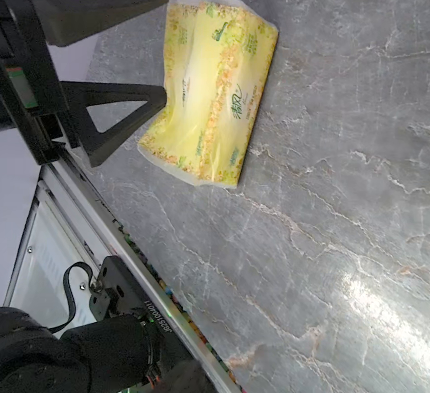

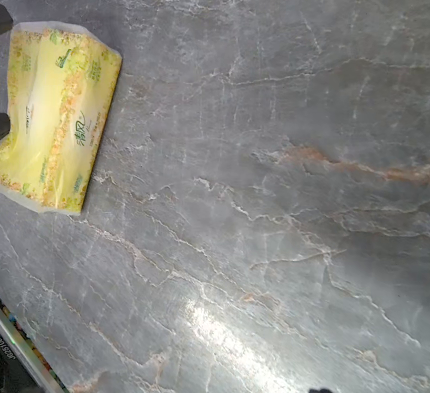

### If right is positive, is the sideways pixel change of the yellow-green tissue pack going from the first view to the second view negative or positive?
negative

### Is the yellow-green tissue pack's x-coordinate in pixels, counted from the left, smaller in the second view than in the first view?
yes

